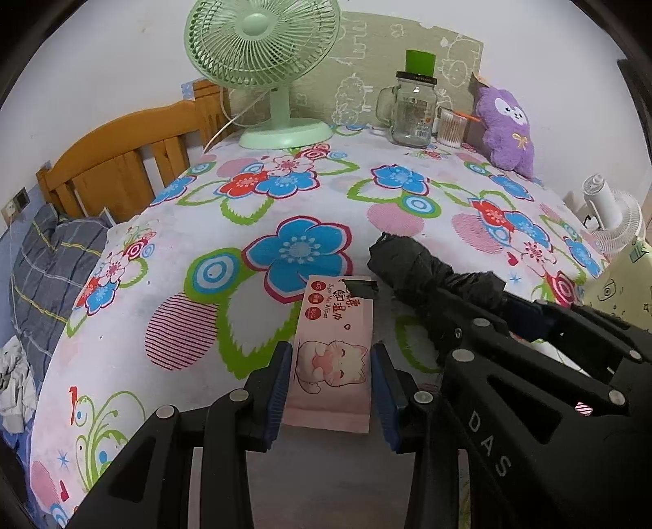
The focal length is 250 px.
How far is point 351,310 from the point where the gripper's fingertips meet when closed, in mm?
25

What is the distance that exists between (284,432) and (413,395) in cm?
6.9

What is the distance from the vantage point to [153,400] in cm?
10.9

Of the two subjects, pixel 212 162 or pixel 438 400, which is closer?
pixel 438 400

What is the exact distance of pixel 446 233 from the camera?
211 millimetres

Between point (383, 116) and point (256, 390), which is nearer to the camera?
point (256, 390)

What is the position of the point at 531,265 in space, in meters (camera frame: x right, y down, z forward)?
(0.199, -0.019, 0.188)

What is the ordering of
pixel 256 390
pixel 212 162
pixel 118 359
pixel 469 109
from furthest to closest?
pixel 469 109 → pixel 212 162 → pixel 118 359 → pixel 256 390

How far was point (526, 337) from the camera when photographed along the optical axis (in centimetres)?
9.6

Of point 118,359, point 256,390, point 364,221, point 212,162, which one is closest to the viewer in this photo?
point 256,390

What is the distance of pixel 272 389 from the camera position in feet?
0.272

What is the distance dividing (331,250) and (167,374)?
5.73 inches

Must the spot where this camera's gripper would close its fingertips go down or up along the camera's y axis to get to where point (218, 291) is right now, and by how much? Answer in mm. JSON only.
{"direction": "up", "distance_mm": 30}

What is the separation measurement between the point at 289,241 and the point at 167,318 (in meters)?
0.112

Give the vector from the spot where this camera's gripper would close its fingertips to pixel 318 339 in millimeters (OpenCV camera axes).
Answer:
(-5, -7, -5)

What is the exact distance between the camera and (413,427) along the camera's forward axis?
65mm

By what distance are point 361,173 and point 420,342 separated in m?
0.226

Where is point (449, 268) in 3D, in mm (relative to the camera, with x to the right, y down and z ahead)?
(71, -10, 136)

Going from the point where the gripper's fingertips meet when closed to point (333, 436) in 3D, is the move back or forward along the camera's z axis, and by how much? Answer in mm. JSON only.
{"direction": "back", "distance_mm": 25}

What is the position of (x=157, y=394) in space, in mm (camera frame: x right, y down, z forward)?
(-101, 64, 112)

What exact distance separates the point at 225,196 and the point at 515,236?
325mm

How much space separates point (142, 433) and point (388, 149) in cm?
44.1

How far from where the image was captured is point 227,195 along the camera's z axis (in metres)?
0.252

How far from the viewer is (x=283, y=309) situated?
155mm

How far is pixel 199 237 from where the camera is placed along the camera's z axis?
0.668ft

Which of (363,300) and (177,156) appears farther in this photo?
(177,156)

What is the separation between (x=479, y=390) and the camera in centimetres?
5.2
